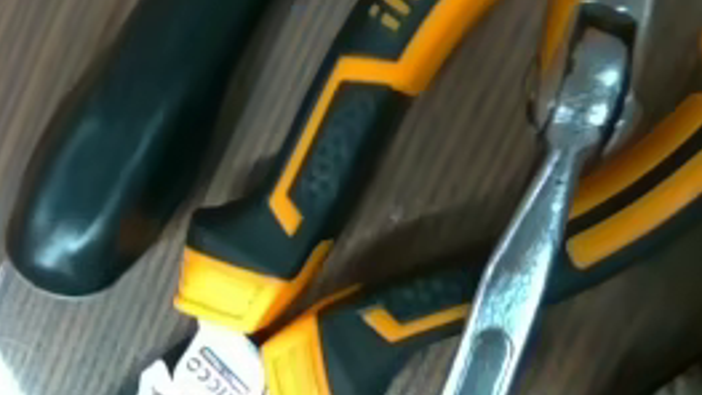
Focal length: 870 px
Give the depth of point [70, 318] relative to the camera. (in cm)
16.0 centimetres
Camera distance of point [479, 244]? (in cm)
14.8 centimetres
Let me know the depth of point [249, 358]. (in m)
0.141 metres
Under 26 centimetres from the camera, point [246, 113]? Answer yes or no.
yes
